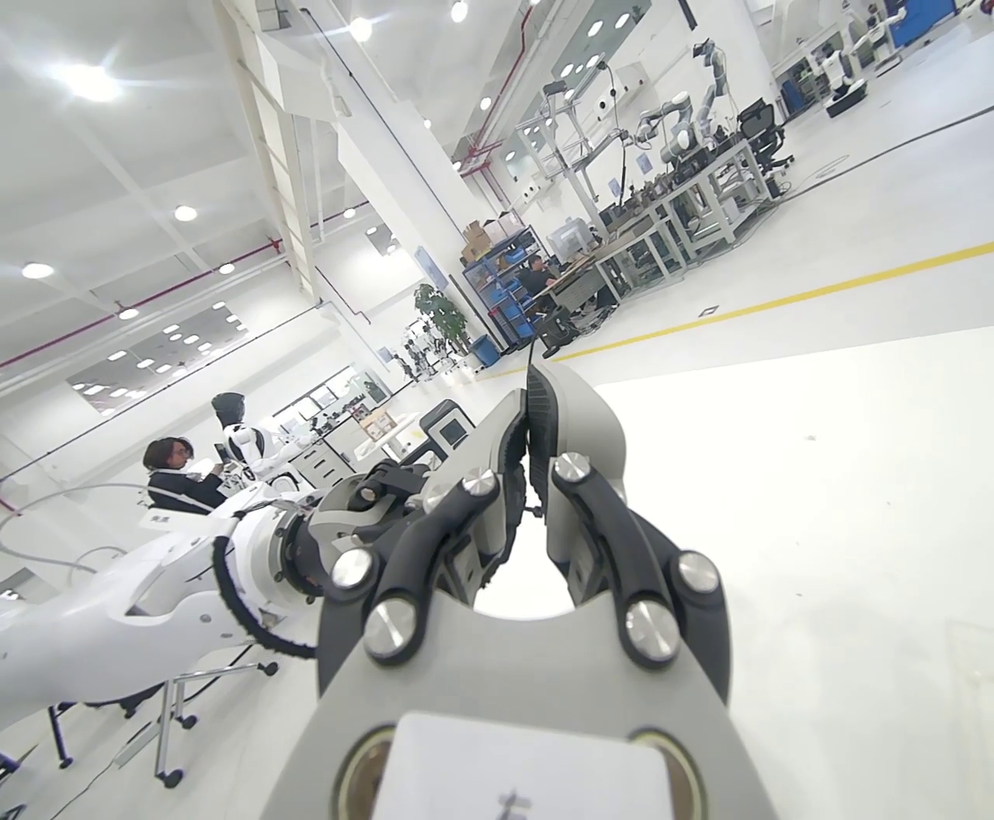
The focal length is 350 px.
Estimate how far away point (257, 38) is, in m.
3.513
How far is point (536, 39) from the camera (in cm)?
530.6
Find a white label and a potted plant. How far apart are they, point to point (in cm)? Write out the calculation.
White label: pixel (446, 767), depth ≈ 4.5 cm
Potted plant: pixel (432, 303), depth ≈ 551.0 cm
Difference in the image plane ≈ 199.5 cm
Depth difference = 551.0 - 4.5 = 546.5 cm
Straight-line distance = √(difference in the image plane² + depth difference²) = √(199.5² + 546.5²) = 581.8 cm
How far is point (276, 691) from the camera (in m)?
1.769
